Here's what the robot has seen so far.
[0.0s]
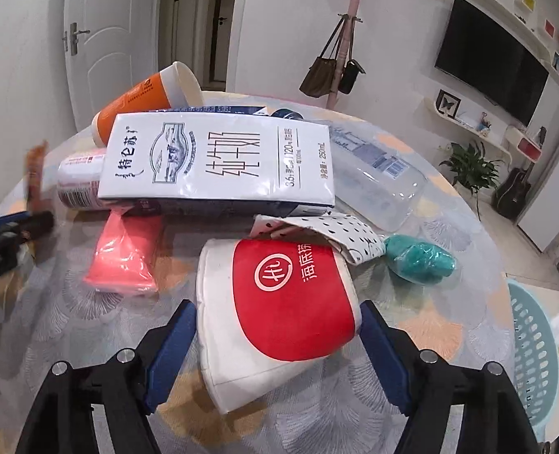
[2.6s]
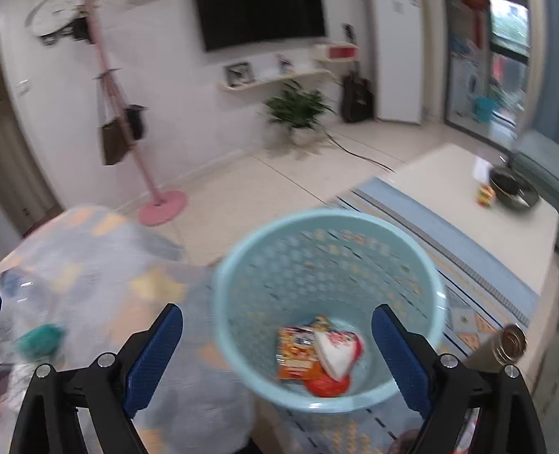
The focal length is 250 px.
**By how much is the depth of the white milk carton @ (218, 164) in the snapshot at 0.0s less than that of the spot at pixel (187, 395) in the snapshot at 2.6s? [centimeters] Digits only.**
2.8

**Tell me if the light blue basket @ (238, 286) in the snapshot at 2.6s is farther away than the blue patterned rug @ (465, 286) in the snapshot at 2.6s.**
No.

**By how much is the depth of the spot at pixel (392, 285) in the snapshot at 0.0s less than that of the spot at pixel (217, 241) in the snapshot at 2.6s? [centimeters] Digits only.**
114.5

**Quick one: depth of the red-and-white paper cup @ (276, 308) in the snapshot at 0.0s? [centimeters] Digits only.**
10.2

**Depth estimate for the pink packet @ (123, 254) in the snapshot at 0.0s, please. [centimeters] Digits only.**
12.6

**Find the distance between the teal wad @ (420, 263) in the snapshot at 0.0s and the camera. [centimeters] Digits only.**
12.8

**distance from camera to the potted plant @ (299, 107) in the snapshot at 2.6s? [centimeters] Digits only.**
172.0

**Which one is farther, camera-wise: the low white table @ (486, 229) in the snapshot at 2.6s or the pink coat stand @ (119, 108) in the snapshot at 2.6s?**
pink coat stand

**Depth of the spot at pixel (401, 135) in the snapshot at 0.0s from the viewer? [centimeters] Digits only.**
165.4

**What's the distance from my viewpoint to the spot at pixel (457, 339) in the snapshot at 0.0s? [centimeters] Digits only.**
13.1

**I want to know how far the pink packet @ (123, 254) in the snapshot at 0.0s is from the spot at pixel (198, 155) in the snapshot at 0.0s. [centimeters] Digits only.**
7.1

